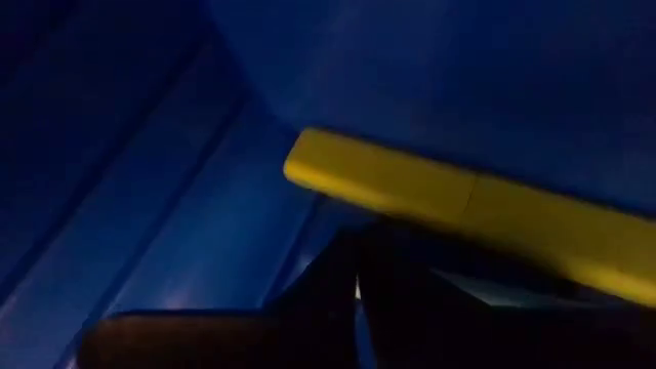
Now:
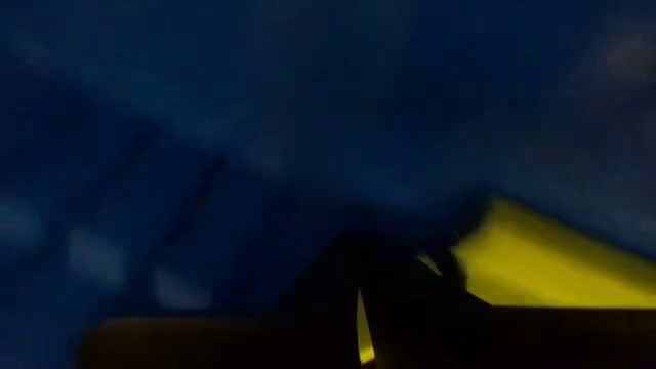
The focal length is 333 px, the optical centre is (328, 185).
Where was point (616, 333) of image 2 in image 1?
on the gripper
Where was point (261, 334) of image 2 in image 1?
on the gripper
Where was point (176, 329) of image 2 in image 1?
on the gripper
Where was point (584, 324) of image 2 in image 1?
on the gripper
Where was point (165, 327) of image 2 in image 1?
on the gripper
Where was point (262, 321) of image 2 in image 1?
on the gripper
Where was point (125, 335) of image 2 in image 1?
on the gripper
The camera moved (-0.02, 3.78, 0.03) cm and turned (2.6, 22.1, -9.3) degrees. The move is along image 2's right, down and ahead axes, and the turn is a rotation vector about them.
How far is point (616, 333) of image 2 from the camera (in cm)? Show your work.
In image 1: it moves with the camera, so can't triangulate
Depth: about 3.5 cm
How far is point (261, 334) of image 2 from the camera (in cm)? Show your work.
In image 1: it moves with the camera, so can't triangulate
Depth: about 3.5 cm
